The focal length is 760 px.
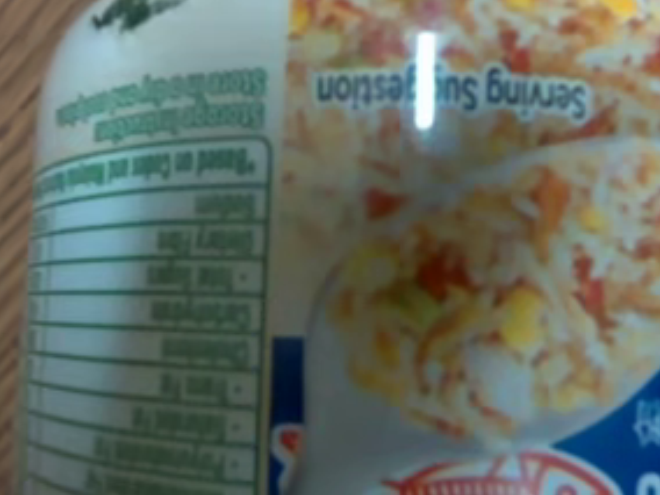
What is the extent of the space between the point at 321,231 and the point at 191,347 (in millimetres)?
12

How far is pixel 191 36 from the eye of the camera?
0.058 m

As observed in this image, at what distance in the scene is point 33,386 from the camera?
6.4cm

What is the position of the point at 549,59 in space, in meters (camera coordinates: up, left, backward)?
(0.013, -0.016, -0.053)

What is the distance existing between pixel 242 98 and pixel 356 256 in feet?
0.048

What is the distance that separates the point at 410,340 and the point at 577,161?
0.68 inches

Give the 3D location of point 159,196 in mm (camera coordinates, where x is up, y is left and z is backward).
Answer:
(4, 12, -57)

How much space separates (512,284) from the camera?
0.050 metres

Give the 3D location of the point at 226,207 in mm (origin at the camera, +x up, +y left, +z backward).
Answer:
(3, 7, -54)

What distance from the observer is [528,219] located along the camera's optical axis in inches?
1.99

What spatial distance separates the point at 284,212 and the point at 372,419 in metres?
0.015

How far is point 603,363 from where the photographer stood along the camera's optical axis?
0.050 m

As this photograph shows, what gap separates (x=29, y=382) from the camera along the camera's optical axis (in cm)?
6.5

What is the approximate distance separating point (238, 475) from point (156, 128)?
26 millimetres

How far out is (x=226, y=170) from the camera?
0.055 metres

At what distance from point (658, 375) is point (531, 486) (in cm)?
1.2

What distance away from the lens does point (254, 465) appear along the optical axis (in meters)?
0.050

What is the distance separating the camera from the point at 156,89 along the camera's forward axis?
5.8 centimetres
